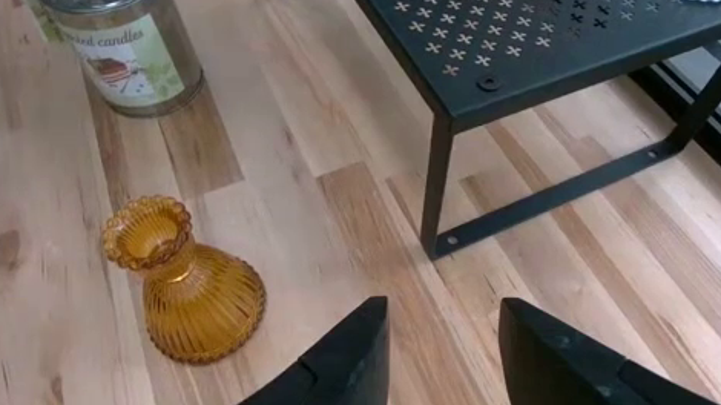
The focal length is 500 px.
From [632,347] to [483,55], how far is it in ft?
0.618

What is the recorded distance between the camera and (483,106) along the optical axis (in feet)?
0.656

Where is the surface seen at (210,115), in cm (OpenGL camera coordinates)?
(-11.1, 6.4, -38.8)

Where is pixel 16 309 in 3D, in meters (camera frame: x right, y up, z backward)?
(-0.202, -0.063, -0.307)

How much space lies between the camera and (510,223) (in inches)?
12.70

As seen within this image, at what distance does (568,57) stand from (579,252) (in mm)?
142

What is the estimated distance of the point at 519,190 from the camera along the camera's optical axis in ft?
1.105

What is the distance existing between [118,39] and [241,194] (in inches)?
4.84

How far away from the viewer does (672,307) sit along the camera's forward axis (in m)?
0.282

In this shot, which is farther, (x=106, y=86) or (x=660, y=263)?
(x=106, y=86)

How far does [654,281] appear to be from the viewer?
293 mm

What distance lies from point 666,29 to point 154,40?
1.007 ft

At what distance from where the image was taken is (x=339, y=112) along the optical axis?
0.385m

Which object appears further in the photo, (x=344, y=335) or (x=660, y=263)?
(x=660, y=263)

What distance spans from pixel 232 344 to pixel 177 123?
0.187 meters

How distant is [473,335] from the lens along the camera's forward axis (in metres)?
0.281

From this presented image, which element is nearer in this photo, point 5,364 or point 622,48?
point 622,48

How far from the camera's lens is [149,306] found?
25.9cm

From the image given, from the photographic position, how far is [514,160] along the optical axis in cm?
35.1

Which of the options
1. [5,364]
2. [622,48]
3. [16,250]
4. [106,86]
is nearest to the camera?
[622,48]

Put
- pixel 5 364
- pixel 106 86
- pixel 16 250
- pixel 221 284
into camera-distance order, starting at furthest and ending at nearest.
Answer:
pixel 106 86 > pixel 16 250 > pixel 5 364 > pixel 221 284

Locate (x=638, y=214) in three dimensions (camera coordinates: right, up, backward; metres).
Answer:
(0.188, -0.007, -0.321)

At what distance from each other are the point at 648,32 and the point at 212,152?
28.2 centimetres
